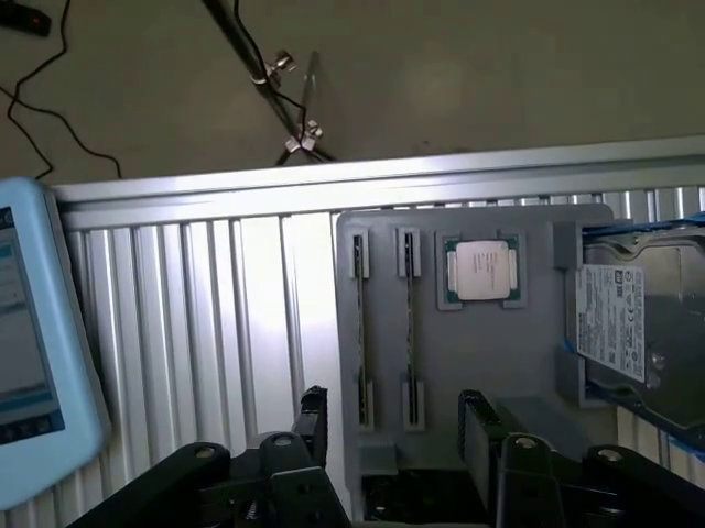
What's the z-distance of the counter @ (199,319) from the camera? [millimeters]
334 millimeters

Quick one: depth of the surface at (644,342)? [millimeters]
224 millimeters

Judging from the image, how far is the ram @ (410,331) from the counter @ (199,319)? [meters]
0.161 meters

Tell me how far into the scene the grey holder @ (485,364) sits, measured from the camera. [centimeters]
32.4 centimeters

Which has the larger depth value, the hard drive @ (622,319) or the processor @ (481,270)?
the processor

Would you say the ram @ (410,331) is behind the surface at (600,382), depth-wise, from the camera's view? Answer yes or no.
yes

